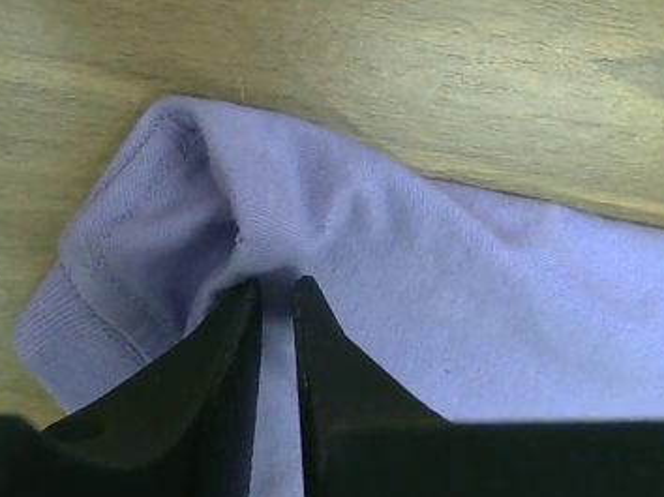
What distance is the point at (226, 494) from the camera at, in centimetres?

It's about 10.0 centimetres away.

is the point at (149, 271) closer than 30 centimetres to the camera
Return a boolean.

True

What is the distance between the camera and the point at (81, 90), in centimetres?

I'd say 13.5 centimetres.

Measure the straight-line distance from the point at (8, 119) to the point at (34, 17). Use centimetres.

Roughly 1.9 centimetres in a straight line.

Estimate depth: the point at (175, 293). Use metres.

Looks like 0.146 metres.

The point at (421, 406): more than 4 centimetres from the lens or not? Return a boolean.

True

